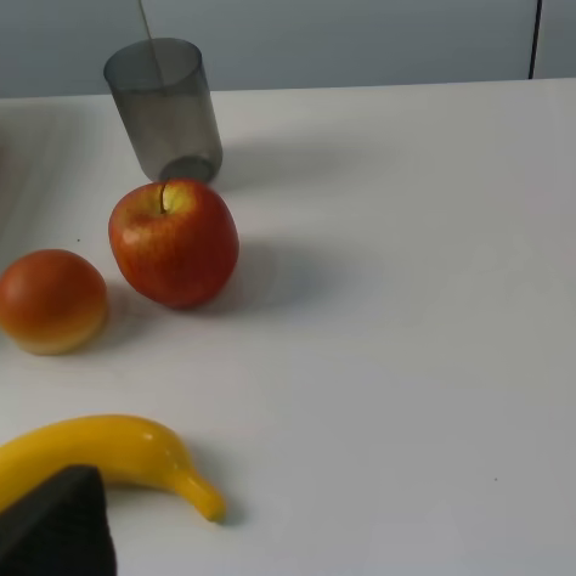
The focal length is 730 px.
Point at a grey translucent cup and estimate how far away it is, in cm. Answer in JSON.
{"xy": [167, 109], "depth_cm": 52.1}
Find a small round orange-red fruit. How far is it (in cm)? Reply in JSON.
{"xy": [49, 300], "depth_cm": 43.1}
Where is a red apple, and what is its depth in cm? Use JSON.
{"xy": [173, 241], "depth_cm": 43.9}
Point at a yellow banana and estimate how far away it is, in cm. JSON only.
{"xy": [96, 456], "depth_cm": 37.6}
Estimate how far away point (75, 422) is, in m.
0.39
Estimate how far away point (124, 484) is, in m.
0.40
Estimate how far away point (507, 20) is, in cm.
81.8
